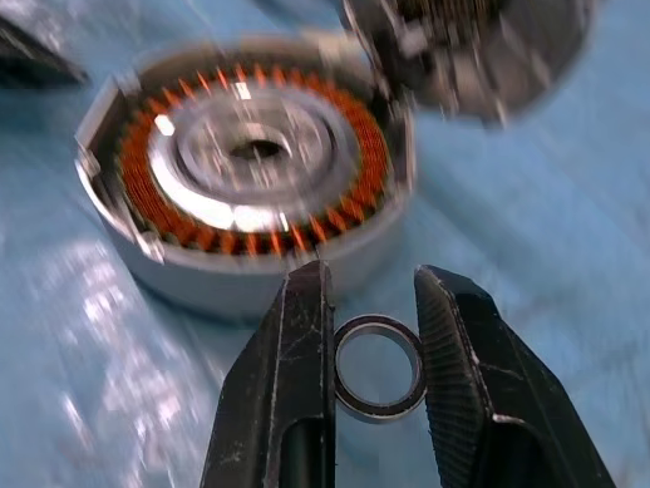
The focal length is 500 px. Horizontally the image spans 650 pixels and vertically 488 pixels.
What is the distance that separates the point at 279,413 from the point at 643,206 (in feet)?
0.548

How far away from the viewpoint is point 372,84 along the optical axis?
15.5 centimetres

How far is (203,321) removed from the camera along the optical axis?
0.138m

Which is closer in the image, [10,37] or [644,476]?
[644,476]

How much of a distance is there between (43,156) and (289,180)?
9.4cm

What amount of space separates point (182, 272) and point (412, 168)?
6.7 cm

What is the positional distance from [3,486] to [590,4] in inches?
6.17

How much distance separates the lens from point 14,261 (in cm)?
14.3

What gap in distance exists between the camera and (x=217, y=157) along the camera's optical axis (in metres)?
0.139

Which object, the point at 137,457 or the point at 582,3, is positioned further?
the point at 137,457

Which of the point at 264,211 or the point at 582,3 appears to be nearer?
the point at 582,3

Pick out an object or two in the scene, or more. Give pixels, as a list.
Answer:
- small metal ring (380, 365)

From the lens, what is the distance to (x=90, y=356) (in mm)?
128

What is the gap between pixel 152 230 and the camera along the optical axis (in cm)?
12.4

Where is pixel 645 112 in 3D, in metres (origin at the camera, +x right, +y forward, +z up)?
(0.133, 0.205, 0.055)

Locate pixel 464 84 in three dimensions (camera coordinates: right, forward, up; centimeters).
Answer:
(3.5, 12.4, 4.0)

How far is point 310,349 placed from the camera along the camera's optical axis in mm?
71

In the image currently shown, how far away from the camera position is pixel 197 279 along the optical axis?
12.1 cm
